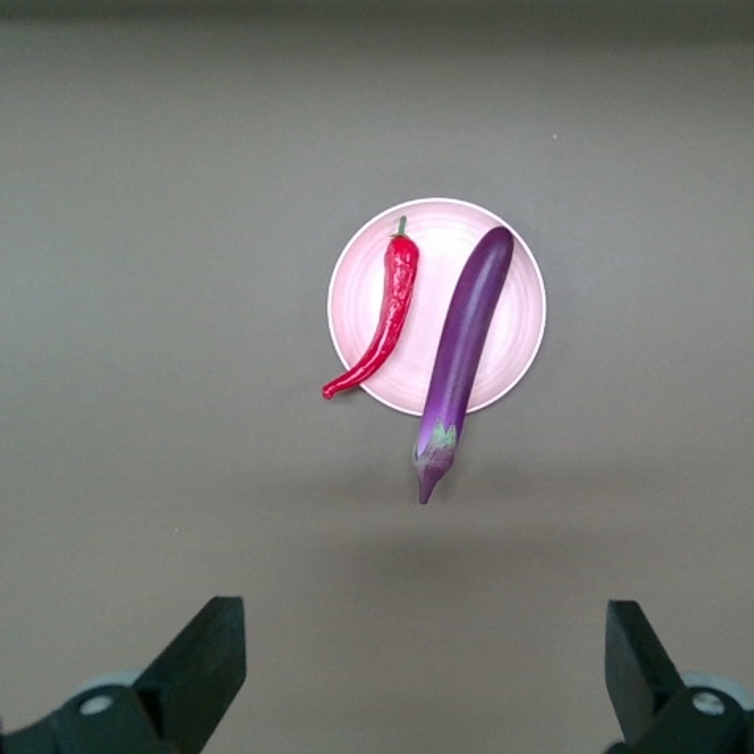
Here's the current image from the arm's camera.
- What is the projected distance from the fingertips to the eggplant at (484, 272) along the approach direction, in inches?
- 15.1 inches
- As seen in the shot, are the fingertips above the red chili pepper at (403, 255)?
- No
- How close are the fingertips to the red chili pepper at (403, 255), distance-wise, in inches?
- 16.9 inches
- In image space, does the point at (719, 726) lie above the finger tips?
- No
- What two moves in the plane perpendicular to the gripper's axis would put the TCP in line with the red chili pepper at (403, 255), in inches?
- Left 1.8 inches, then up 5.6 inches
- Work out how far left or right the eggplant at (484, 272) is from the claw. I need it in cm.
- Right 2.5 centimetres
